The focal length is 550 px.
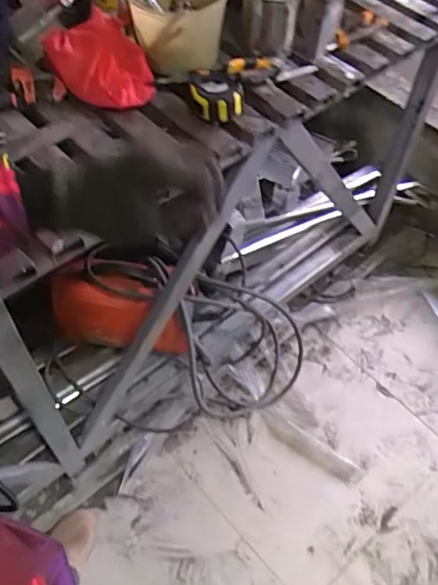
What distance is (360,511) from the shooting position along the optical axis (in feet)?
4.546

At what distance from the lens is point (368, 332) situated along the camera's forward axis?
1.710 meters

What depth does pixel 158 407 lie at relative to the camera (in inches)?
55.70

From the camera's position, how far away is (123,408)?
1.321 m

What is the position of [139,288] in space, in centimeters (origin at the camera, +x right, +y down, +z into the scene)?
(-18.4, -0.9, 127.6)

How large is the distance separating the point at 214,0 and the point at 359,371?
109.3 centimetres

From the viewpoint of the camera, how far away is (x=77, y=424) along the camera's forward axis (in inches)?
49.45

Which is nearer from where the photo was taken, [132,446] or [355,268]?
[132,446]

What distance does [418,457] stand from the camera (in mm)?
1469

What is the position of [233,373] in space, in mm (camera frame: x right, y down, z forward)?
(43, 239, 1602)

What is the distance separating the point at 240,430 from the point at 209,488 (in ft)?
0.590

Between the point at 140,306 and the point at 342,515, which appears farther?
the point at 342,515

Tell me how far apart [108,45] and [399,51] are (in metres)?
0.560

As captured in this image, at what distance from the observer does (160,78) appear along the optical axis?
96.0 centimetres

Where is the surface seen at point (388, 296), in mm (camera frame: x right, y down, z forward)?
(553, 16, 1783)

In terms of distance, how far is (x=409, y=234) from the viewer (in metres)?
1.971

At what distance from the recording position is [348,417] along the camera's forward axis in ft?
5.025

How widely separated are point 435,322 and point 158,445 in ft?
3.154

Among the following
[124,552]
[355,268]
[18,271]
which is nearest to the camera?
[18,271]

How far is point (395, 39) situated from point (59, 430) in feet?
3.371

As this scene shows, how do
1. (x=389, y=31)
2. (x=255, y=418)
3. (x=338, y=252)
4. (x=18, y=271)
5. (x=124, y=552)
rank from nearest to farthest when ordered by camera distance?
(x=18, y=271), (x=389, y=31), (x=124, y=552), (x=255, y=418), (x=338, y=252)

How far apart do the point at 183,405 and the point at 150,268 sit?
39.0 cm

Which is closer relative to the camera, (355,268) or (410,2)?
(410,2)
